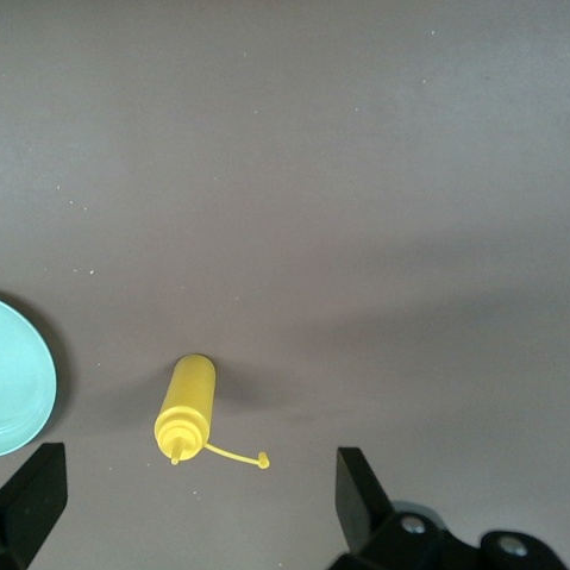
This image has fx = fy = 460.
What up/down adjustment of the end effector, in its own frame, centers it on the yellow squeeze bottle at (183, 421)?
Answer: down 0.077 m
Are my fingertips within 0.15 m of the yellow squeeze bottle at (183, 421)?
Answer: no
